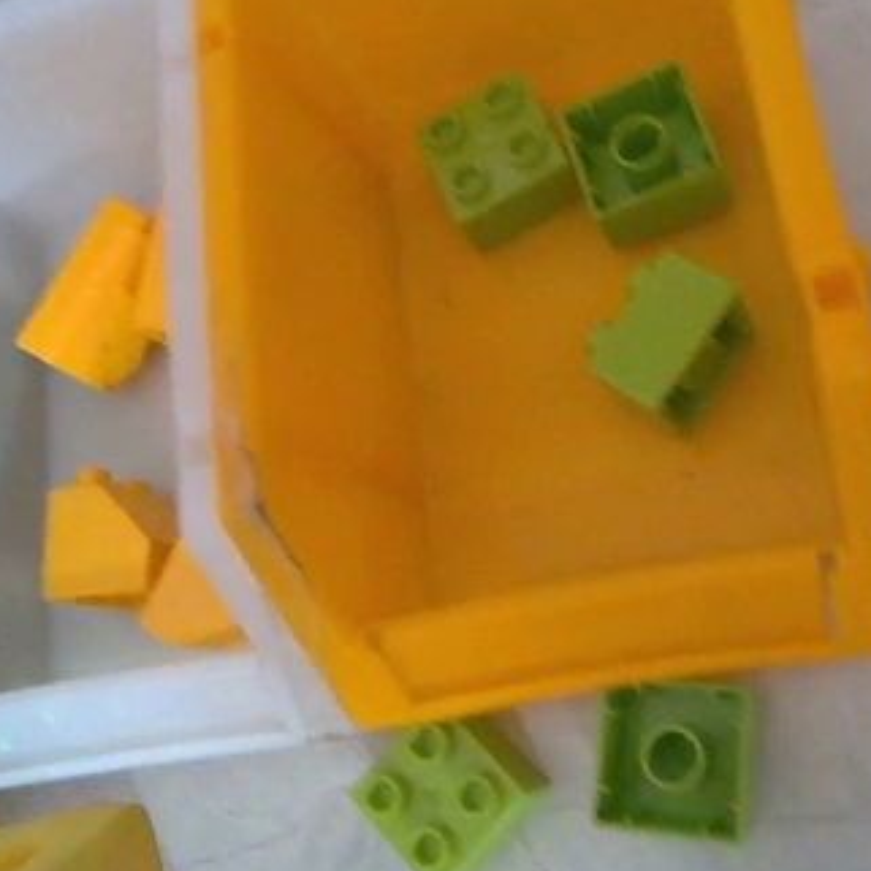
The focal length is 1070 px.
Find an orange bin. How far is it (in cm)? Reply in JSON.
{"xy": [478, 533], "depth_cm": 26.5}
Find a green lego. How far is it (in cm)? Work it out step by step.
Location: (454, 788)
Opposite edges: (394, 846), (510, 739)
Span in pixels = √((510 − 394)² + (846 − 739)²) = 158 px
True span ≈ 3.5 cm
Distance from the camera = focal length × true span ÷ span in pixels = 1070 × 3.5 ÷ 158 = 23.7 cm
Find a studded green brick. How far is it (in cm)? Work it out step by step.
Location: (676, 340)
Opposite edges: (631, 396), (714, 276)
Span in pixels = √((714 − 631)² + (396 − 276)²) = 146 px
True span ≈ 3.1 cm
Distance from the camera = focal length × true span ÷ span in pixels = 1070 × 3.1 ÷ 146 = 22.7 cm
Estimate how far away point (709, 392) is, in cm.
25.1
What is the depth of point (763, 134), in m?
0.184
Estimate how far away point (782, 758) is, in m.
0.236
